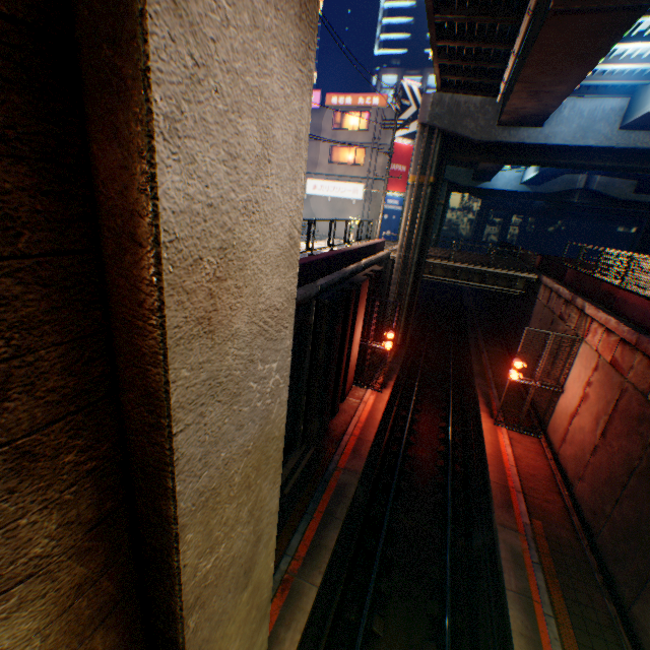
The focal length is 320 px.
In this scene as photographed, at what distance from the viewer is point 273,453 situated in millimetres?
3328

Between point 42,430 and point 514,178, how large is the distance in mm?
48111

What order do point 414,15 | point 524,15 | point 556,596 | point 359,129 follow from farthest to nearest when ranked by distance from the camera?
point 414,15, point 359,129, point 524,15, point 556,596

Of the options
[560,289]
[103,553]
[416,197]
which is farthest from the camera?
[416,197]

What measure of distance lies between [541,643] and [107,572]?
33.1ft

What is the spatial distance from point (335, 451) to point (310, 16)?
12569mm

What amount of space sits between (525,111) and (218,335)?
19.0 metres

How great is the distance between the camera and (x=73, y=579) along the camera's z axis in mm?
1864

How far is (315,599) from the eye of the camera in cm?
805

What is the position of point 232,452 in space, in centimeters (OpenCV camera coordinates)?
(-71, 98, 249)

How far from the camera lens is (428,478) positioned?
13.4 meters

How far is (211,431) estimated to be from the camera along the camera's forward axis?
7.11 ft

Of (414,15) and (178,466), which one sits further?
(414,15)

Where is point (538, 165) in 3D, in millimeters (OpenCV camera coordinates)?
(12488, -9344, 18984)

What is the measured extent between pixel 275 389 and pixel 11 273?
2064 mm

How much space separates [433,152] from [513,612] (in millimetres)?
20442

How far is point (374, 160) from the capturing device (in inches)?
1224

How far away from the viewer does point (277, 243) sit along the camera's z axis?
2.45 meters

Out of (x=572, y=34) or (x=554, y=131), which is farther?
(x=554, y=131)

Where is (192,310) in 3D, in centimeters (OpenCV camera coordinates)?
(-71, -8, 174)

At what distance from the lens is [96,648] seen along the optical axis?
215 centimetres

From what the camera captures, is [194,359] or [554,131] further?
[554,131]

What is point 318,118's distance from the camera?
3173 cm
